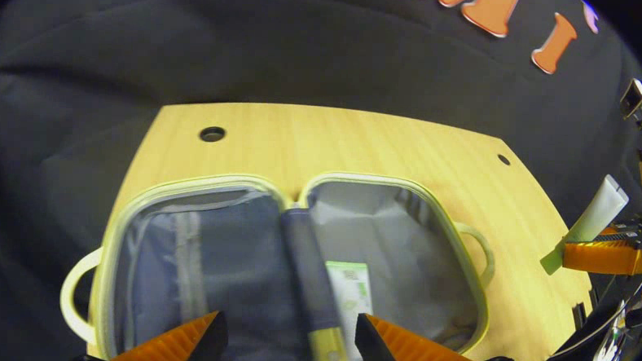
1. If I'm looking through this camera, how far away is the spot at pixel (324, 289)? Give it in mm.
256 mm
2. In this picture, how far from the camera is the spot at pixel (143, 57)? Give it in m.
0.365 m
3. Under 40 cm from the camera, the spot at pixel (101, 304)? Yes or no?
yes
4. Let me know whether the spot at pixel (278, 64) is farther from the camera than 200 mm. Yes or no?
yes
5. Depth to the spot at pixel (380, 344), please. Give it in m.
0.100 m
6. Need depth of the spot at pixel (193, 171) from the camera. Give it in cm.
43.8 cm
